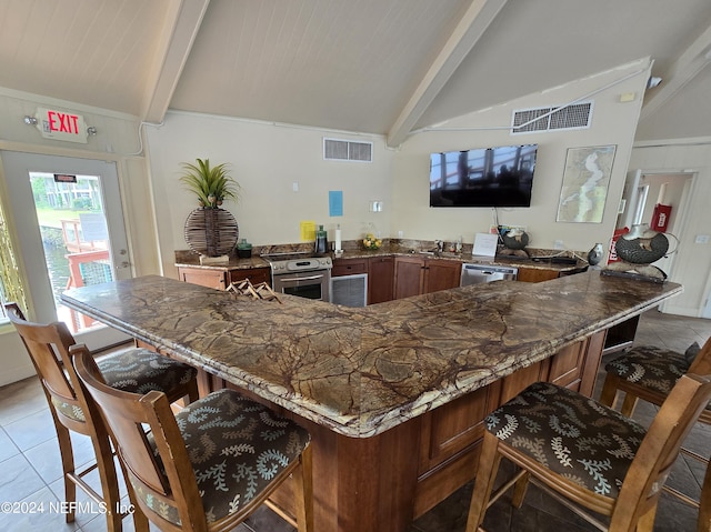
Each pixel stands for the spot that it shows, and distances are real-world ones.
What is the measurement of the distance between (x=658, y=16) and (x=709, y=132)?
2.36m

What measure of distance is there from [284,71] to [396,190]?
2320 millimetres

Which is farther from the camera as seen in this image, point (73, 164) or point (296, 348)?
point (73, 164)

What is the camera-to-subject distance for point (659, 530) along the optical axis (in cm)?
144

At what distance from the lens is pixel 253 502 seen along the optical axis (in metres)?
0.86

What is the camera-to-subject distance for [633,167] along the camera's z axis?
14.6ft

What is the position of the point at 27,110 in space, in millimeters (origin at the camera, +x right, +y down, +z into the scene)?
(-2616, -1239, 2477)

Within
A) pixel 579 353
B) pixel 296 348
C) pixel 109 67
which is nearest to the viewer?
pixel 296 348

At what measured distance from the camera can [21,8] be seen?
192 centimetres

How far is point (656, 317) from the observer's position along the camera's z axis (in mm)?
4359

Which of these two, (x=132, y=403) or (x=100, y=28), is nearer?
(x=132, y=403)

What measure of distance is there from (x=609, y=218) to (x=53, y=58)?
5.14 m

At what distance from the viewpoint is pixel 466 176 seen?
4.01 metres

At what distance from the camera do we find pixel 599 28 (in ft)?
8.86

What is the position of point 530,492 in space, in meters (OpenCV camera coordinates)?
(0.91, 1.18, 1.62)

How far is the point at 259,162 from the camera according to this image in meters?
3.79

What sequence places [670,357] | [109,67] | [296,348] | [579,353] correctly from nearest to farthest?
[296,348], [670,357], [579,353], [109,67]

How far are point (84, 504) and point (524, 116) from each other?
4.97 meters

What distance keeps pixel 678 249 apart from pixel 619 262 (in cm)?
341

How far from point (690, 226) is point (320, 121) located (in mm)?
5211

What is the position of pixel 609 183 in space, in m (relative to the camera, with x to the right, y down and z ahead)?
(2.68, -0.87, 3.28)

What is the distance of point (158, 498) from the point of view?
80 centimetres

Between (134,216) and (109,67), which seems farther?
(134,216)
